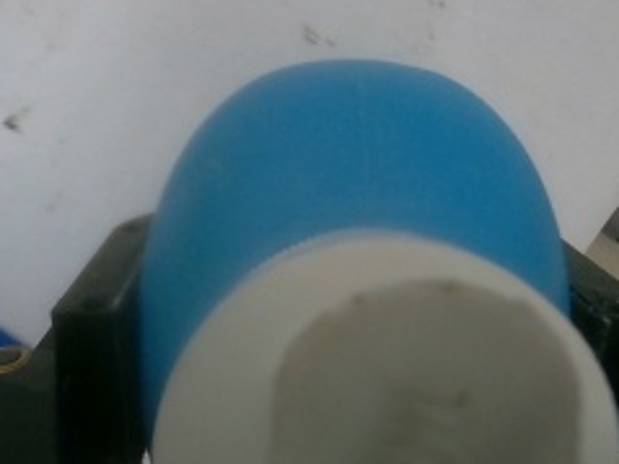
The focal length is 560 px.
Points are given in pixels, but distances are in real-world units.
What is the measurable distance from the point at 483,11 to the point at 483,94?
37 millimetres

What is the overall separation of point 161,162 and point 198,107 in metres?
0.030

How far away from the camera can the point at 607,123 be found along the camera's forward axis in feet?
0.872

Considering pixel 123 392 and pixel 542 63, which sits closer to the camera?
pixel 123 392

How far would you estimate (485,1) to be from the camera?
25.9 centimetres

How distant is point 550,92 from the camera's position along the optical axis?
0.865 feet

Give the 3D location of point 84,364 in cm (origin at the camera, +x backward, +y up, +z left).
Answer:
(-7.6, -1.8, 3.1)

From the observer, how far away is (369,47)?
0.258m

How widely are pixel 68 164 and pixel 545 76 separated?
22.3 cm

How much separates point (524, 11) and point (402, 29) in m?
0.055

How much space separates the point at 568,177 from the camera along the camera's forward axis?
267 mm

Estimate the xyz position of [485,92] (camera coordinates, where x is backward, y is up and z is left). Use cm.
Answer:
(-26.2, 6.4, -8.0)

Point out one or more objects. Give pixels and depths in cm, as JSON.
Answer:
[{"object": "white cap", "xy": [397, 403], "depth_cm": 5.9}]

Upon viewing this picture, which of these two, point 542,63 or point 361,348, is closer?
point 361,348

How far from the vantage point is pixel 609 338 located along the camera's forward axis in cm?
8.1

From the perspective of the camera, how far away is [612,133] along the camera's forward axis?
266 millimetres

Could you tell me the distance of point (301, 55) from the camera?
0.843 ft

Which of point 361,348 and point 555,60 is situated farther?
point 555,60
